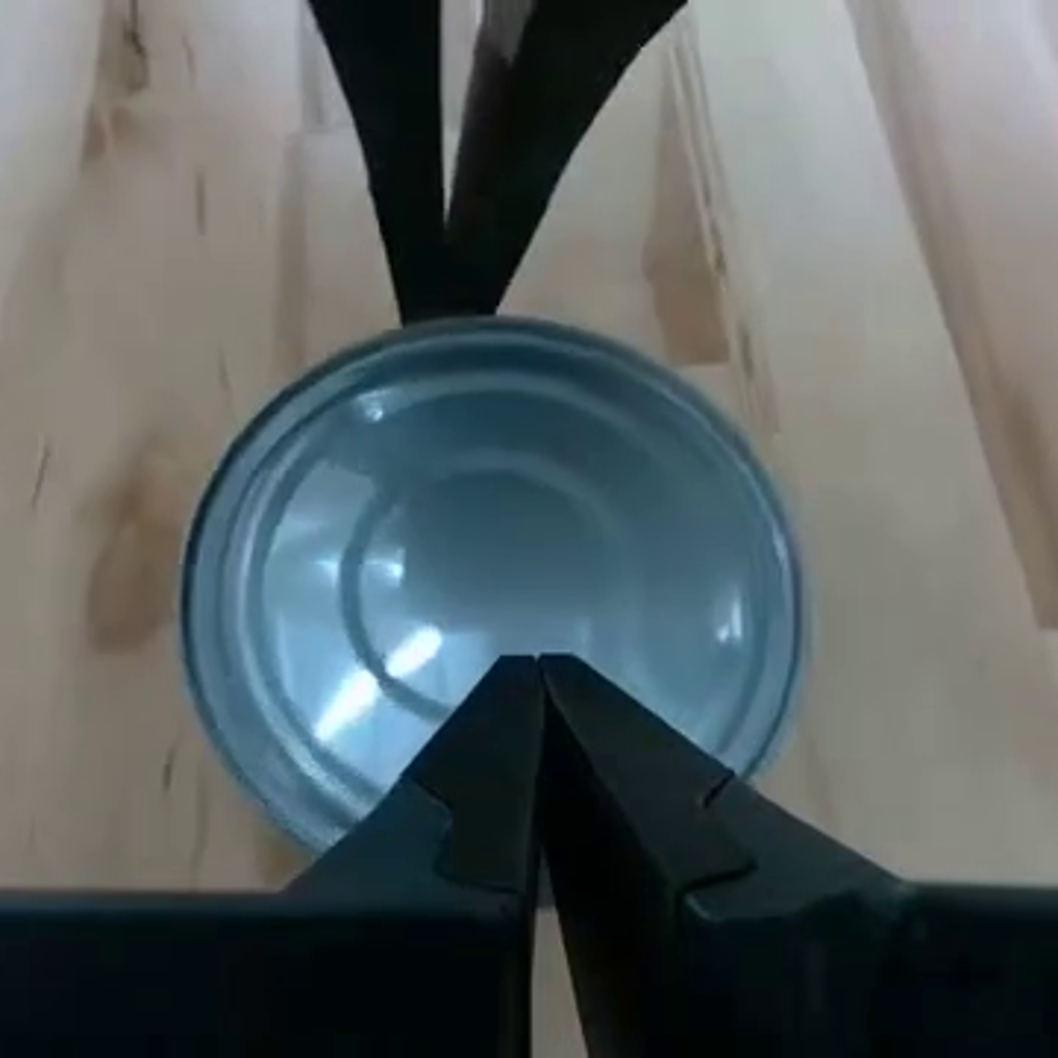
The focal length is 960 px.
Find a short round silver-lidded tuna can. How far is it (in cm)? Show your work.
Pixel: (489, 498)
Opposite edges: (184, 620), (783, 513)
Size in the image = √((783 - 184)² + (620 - 513)²) = 608 px
Physical size ≈ 8.0 cm
Distance from the camera = focal length × physical size / size in the image = 960 × 8.0 / 608 = 12.6 cm
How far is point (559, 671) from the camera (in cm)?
10.0
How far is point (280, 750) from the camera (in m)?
0.119
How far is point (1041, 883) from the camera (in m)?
0.145
